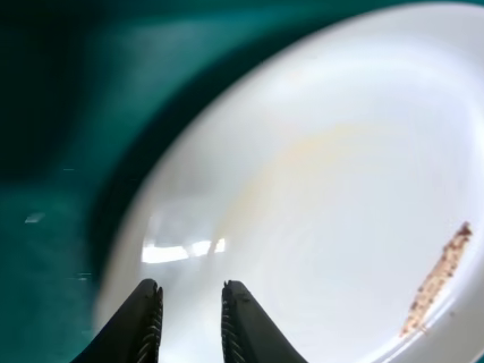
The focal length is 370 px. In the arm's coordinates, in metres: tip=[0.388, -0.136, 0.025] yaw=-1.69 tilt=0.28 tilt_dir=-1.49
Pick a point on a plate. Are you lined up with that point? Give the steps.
Plate: pixel (361, 191)
Going straight down, the gripper lands at: (164, 234)
Offset right in the image ≈ 0.076 m
Offset up in the image ≈ 0.006 m
Image right, in the arm's axes = (cos(yaw), sin(yaw)) = (cos(-1.69), sin(-1.69)) = (-0.119, -0.993)
Image up, in the arm's axes = (-sin(yaw), cos(yaw)) = (0.993, -0.119)
Move = offset right × image right + offset up × image up = 0.076 × (-0.119, -0.993) + 0.006 × (0.993, -0.119) = (-0.003, -0.076) m
Target = tip + move = (0.388, -0.136) + (-0.003, -0.076) = (0.385, -0.212) m
Distance to move = √((-0.003)² + (-0.076)²) = 0.076 m
Lined up (within 0.02 m)? 0.076 ≥ 0.02, so no
